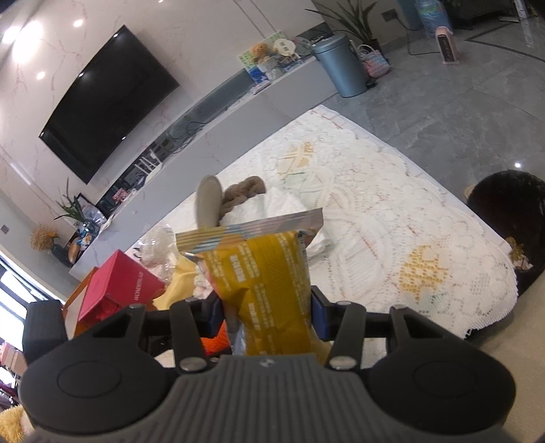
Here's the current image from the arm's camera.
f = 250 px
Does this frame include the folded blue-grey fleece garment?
No
Which object lies further away from the lens, point column 83, row 99 or point column 54, row 172?
In this photo, of point column 83, row 99 and point column 54, row 172, the more distant one is point column 54, row 172.
Could you estimate how far the red box is from the camera?
From the lens, the red box is about 34 cm away.
